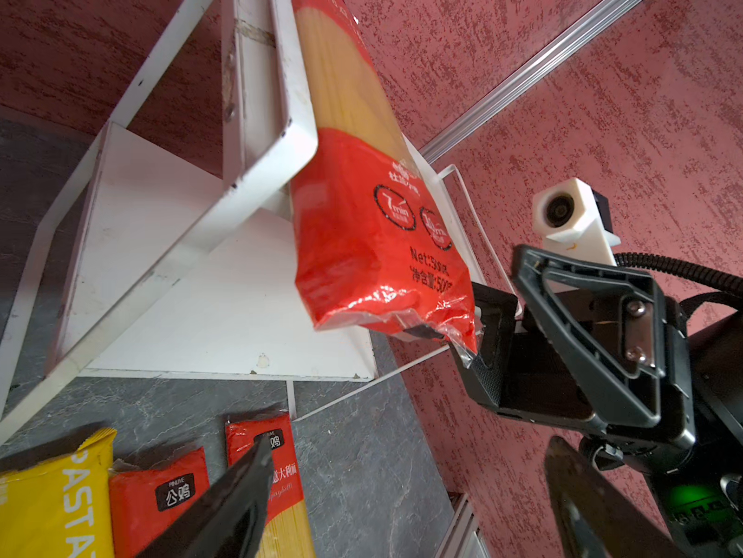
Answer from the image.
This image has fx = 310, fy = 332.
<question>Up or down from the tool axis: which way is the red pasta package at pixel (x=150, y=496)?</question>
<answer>down</answer>
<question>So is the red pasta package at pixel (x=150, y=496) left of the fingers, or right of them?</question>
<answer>left</answer>
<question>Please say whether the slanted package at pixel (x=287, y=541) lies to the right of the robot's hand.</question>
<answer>No.</answer>
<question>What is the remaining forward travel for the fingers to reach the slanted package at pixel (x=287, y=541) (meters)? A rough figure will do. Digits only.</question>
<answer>0.13</answer>
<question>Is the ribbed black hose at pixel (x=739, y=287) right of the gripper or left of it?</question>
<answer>right</answer>
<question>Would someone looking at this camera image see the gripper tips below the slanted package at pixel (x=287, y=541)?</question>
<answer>No.</answer>
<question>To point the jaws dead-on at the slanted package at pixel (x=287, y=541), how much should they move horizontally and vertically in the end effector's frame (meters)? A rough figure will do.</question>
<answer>0.14 to the left / 0.33 down</answer>
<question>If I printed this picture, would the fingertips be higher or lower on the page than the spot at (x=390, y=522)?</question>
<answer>Higher.</answer>
